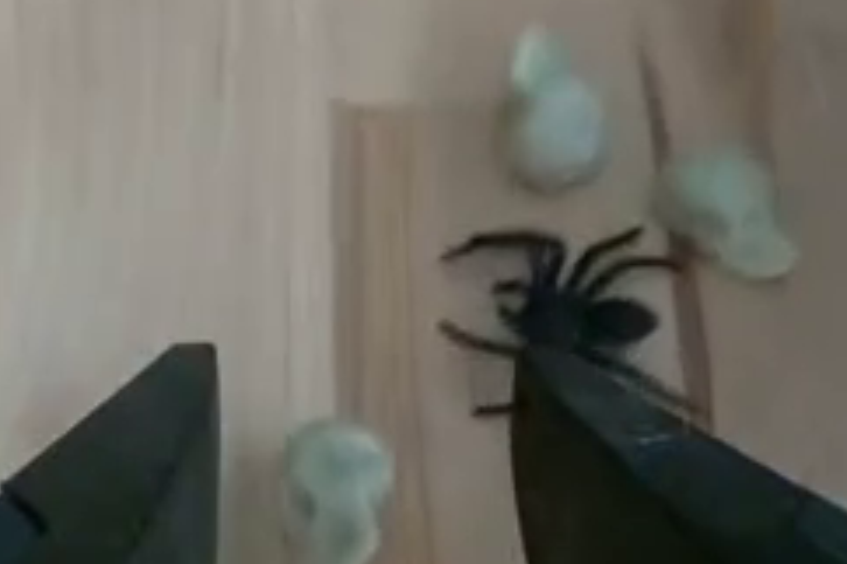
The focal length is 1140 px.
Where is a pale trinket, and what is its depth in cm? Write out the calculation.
Location: (334, 502)
Edges: (285, 507), (383, 507)
Size in the image = 383 - 285 = 98 px
True size: about 1.1 cm
Depth = focal length * true size / size in the image = 1140 * 1.1 / 98 = 12.8 cm
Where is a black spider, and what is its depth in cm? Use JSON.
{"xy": [572, 306], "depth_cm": 14.1}
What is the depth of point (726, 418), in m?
0.139
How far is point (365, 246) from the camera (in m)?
0.146
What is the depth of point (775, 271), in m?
0.145
